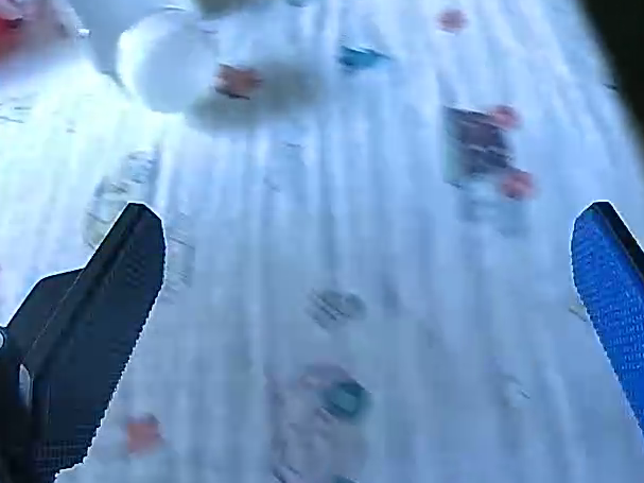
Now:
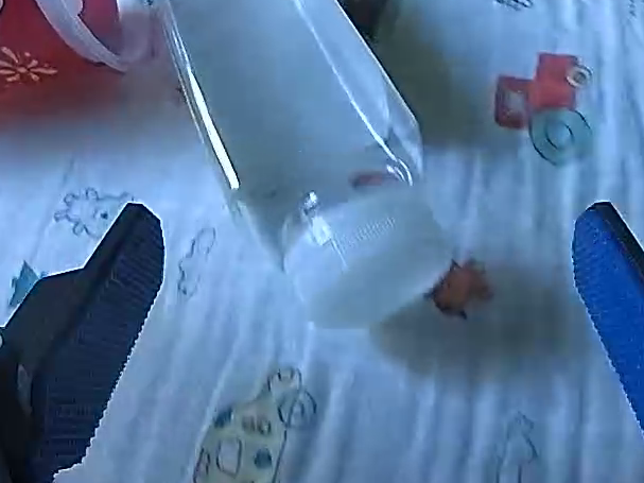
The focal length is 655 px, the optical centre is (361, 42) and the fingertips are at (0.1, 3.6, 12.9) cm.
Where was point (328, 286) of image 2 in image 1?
[139, 70]
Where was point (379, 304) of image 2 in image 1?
[177, 83]
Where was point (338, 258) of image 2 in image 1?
[142, 49]
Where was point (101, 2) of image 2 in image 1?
out of view
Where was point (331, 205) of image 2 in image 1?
[135, 24]
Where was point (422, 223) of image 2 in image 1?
[189, 24]
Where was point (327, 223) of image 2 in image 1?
[132, 33]
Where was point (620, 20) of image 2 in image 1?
out of view
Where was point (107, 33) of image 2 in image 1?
out of view
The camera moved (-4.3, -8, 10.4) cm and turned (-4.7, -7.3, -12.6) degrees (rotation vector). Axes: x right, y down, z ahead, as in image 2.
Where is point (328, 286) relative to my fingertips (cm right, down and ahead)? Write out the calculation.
In image 1: (139, 70)
Lens distortion: small
With the camera's turn undone = (139, 70) rotated by (4.7, 7.3, 12.6) degrees = (233, -22)
Parallax in y = -22 - 286 = -308 px
Pixels from centre = -22 - 42 = -64 px
Depth = (focal length · move down - pixels from centre · move ahead) / parallax = (655 · (-8) - (-64) · 10.4) / (-308) = (-5240 - (-665.6)) / (-308) = -4574.4 / (-308) = 14.9 cm
Right of the camera ≈ -0.8 cm
Down from the camera ≈ 5.8 cm
Offset = (right, down, depth) - fingertips = (-0.8, 5.8, 14.9) - (0.1, 3.6, 12.9) = (-0.9, 2.2, 2.0) cm
Between the fingers? no
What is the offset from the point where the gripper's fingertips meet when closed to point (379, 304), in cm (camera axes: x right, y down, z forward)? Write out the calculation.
In image 1: (177, 83)
Lens distortion: large, but it mostly cancels out here
With the camera's turn undone = (177, 83) rotated by (4.7, 7.3, 12.6) degrees = (265, -2)
Parallax in y = -2 - 304 = -306 px
Pixels from centre = -2 - 42 = -44 px
Depth = (focal length · move down - pixels from centre · move ahead) / parallax = (655 · (-8) - (-44) · 10.4) / (-306) = (-5240 - (-457.6)) / (-306) = -4782.4 / (-306) = 15.6 cm
Right of the camera ≈ 0.5 cm
Down from the camera ≈ 6.6 cm
Offset = (right, down, depth) - fingertips = (0.5, 6.6, 15.6) - (0.1, 3.6, 12.9) = (0.4, 3.0, 2.7) cm
Between the fingers? no
